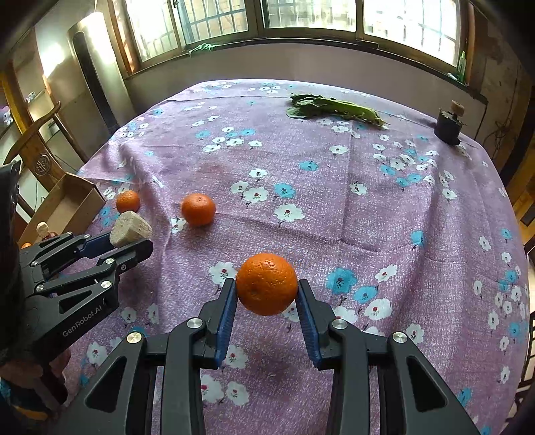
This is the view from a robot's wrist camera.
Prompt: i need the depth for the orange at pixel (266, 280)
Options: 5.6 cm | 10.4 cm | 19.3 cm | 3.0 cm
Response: 10.4 cm

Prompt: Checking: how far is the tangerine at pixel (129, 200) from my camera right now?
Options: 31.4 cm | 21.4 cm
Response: 21.4 cm

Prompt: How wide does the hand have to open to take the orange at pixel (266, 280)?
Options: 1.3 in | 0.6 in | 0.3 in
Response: 1.3 in

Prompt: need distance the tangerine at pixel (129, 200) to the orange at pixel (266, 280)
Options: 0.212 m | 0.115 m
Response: 0.212 m

